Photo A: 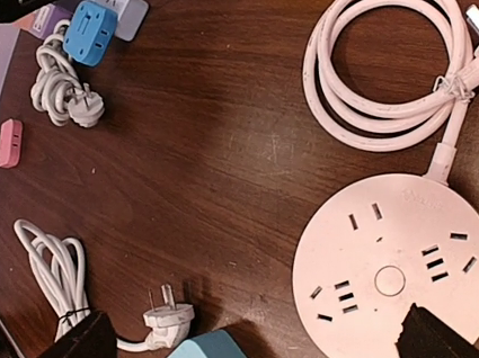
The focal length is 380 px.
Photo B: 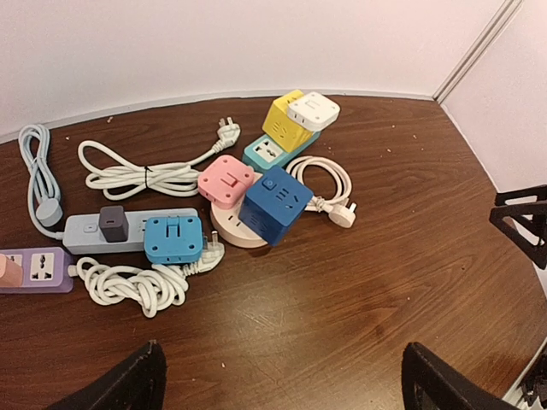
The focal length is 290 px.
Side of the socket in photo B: left.
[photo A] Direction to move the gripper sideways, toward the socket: right.
